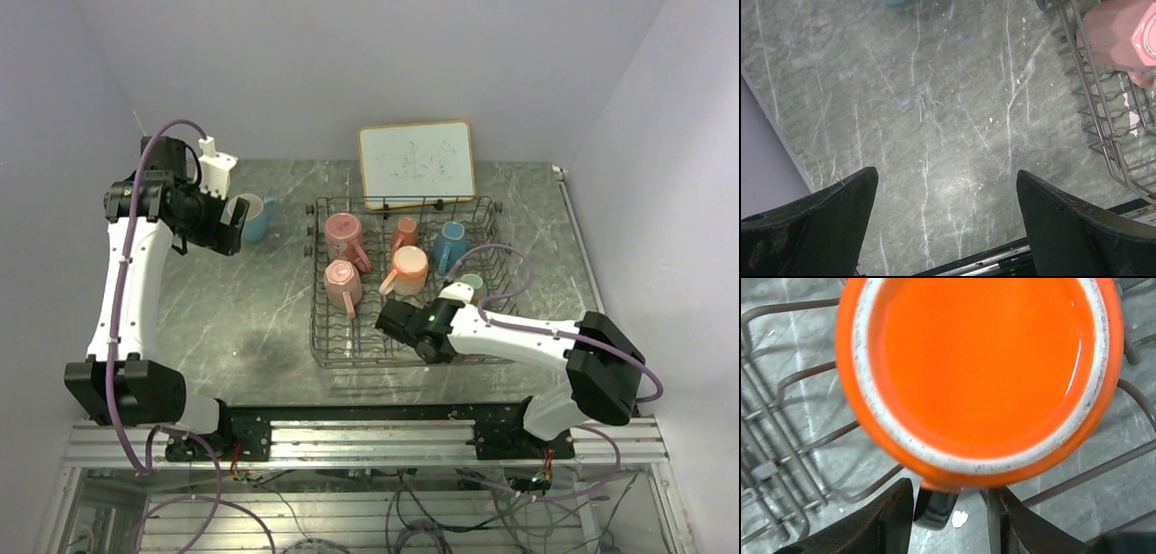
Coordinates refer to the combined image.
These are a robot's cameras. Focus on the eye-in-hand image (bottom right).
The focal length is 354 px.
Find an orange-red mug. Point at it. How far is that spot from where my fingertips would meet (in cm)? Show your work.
Where the fingertips would meet: pixel (956, 485), depth ~ 14.9 cm
Orange-red mug: pixel (980, 340), depth ~ 10.4 cm
Ahead = object depth - fingertip depth = 10.4 - 14.9 = -4.5 cm
Right of the fingertips ~ 0.8 cm
Down from the fingertips ~ -4.8 cm
Straight-line distance = sqrt(ahead**2 + right**2 + down**2) = sqrt((-4.5)**2 + 0.8**2 + (-4.8)**2) = 6.6 cm
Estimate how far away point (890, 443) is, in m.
0.104
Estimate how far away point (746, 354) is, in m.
0.186
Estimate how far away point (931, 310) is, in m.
0.102
